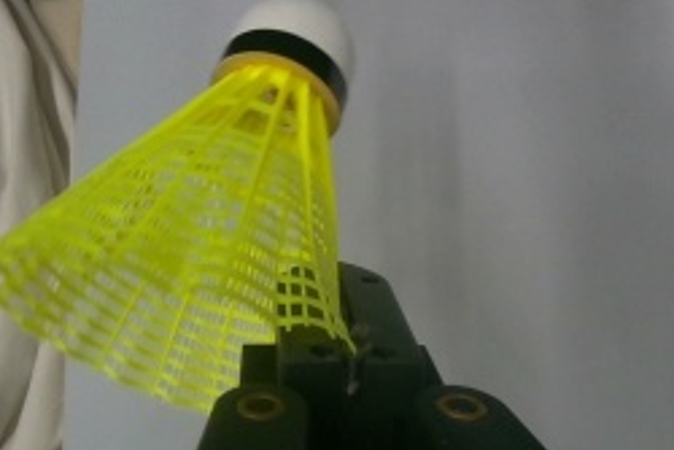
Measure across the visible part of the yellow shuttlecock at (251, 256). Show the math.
True span ≈ 3.6 cm
Endpoints: (144, 136), (312, 325)
Span in pixels = √((312 - 144)² + (325 - 136)²) = 253 px
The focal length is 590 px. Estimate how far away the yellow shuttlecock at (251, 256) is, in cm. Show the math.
Distance from the camera = focal length · true span / span in pixels = 590 · 3.6 / 253 = 8.4 cm
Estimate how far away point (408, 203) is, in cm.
20.6
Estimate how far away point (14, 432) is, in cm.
27.2
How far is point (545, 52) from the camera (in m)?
0.203
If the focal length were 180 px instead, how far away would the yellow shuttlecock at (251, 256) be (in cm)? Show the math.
Distance from the camera = focal length · true span / span in pixels = 180 · 3.6 / 253 = 2.6 cm
